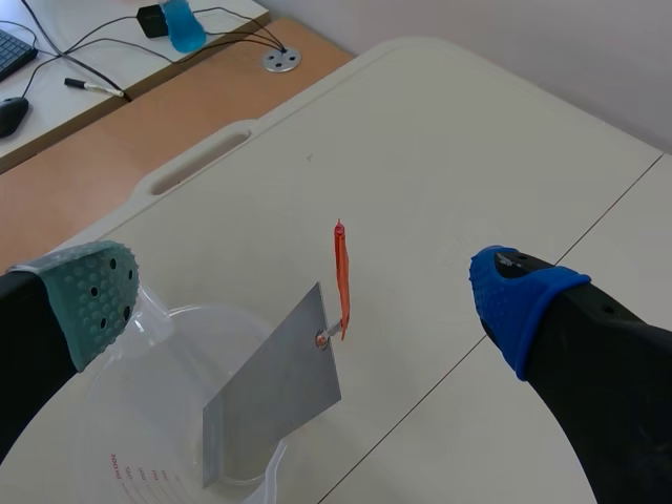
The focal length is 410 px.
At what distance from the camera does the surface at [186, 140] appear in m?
Approx. 0.691 m.
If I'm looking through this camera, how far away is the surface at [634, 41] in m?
Approx. 0.415 m.
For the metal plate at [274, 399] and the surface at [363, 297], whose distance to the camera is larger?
The surface at [363, 297].
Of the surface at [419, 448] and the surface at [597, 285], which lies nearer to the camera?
The surface at [419, 448].
